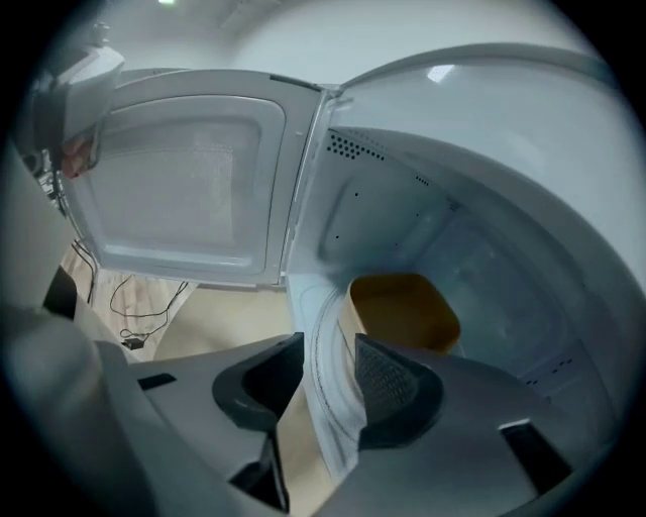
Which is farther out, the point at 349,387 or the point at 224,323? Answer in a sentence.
The point at 224,323 sits farther back.
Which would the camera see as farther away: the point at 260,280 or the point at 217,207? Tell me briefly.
Farther: the point at 260,280
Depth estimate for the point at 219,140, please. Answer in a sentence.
The point at 219,140 sits about 95 millimeters away.
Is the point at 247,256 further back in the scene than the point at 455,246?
No
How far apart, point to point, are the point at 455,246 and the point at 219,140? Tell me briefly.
Straight line: 362 millimeters.
